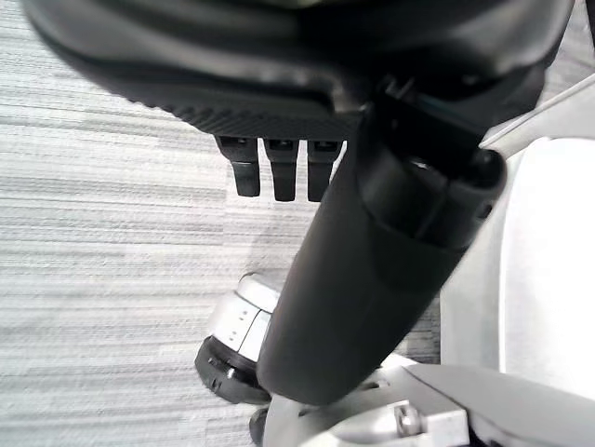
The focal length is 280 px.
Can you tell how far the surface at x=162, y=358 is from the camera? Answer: 57.6 centimetres
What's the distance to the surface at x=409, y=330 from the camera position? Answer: 8.1 centimetres
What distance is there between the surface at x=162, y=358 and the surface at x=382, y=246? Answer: 65.2 centimetres
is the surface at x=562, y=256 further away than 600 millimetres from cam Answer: no
